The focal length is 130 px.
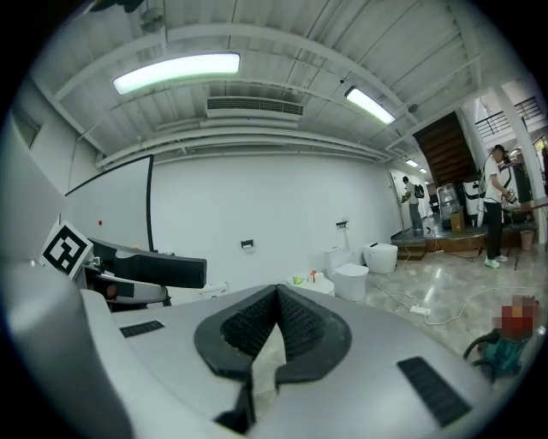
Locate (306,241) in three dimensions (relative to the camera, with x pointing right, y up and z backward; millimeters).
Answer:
(481, -352, -2114)

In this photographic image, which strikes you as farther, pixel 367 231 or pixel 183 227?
pixel 367 231

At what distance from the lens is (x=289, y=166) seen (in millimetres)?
2226

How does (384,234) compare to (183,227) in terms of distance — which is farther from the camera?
(384,234)

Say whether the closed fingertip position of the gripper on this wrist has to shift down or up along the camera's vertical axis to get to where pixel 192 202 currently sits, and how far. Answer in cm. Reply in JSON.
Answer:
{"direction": "up", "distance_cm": 30.7}

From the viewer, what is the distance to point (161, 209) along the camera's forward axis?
5.011 feet

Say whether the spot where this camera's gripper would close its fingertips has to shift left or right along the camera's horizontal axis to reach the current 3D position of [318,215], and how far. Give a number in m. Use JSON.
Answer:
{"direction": "right", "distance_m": 0.736}

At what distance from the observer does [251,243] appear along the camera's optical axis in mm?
1800

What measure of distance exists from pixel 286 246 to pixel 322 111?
2.34m

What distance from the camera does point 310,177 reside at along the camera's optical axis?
2.32 m

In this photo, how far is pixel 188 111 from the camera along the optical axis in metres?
1.27

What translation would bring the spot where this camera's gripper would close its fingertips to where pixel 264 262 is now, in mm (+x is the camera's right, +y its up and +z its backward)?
(-188, -580, -1763)

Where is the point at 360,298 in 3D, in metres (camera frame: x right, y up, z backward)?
(1.151, -1.093, -1.461)

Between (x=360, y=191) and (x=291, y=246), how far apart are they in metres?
2.18

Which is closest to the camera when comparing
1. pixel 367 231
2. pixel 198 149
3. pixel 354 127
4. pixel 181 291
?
pixel 181 291

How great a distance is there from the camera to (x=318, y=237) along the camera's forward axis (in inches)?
86.40

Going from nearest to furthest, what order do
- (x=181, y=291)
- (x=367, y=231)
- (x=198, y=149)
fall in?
(x=181, y=291)
(x=198, y=149)
(x=367, y=231)

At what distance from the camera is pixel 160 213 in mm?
1517

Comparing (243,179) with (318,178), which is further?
(318,178)

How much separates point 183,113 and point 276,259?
2.55 m

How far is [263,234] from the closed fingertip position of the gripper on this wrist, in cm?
183.4

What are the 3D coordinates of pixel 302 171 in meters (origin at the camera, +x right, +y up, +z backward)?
(0.470, 0.895, -2.292)

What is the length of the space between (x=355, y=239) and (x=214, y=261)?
2654 millimetres

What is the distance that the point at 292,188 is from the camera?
2.18 metres

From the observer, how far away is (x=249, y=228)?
73.89 inches

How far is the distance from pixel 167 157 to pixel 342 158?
11.597 feet

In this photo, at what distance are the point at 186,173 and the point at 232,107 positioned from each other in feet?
3.85
